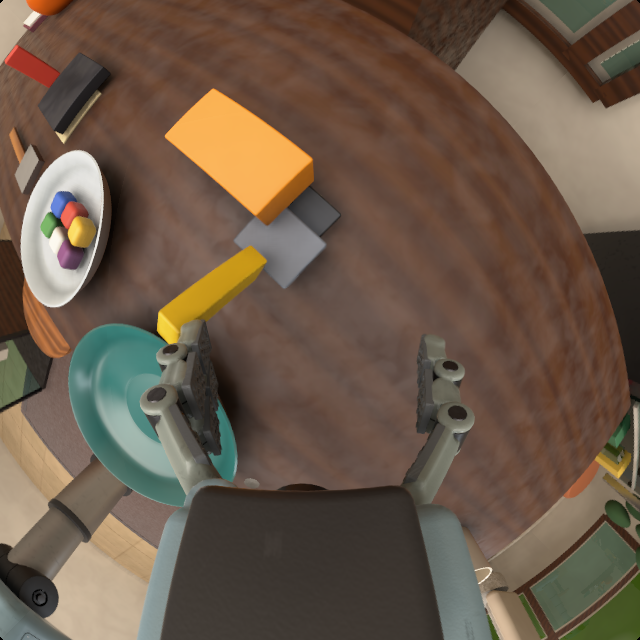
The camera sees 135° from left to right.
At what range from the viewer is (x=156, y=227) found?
23.2 centimetres

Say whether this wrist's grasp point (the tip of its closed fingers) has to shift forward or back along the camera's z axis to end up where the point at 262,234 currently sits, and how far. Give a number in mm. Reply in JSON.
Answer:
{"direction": "forward", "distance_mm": 62}

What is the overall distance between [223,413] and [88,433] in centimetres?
21.2

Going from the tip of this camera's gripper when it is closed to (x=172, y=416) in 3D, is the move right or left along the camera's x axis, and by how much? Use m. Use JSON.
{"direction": "left", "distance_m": 0.043}

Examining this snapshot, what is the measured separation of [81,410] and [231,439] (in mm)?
209

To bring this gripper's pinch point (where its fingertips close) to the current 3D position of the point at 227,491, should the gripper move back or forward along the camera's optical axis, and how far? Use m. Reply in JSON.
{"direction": "back", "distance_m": 0.114}

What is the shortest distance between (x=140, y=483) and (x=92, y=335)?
192mm

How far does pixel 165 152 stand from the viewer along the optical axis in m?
0.218

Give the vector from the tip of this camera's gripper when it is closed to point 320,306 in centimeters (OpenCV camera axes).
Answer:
(0.4, -3.0, 10.2)

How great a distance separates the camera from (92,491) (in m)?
0.364

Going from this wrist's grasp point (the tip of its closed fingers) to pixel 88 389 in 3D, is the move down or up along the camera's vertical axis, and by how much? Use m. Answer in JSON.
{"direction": "down", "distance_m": 0.065}

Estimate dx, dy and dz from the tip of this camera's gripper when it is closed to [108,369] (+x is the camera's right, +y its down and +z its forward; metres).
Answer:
(-0.239, 0.039, 0.097)

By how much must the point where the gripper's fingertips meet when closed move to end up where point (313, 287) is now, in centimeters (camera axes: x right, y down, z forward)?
(-0.2, -4.7, 9.9)

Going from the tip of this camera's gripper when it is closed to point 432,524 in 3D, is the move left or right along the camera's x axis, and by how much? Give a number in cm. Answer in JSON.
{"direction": "right", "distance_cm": 2.6}

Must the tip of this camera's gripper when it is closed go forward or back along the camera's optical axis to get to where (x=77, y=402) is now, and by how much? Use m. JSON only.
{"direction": "forward", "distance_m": 0.075}

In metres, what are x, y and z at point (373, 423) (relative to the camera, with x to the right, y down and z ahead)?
(0.056, 0.109, 0.268)

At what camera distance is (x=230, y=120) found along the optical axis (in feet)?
0.496

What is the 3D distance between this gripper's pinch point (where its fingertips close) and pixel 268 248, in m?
0.105

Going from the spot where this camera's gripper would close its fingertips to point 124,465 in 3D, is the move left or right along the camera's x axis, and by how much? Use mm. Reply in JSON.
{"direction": "left", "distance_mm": 243}

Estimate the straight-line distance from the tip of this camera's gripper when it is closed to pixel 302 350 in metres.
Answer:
0.110
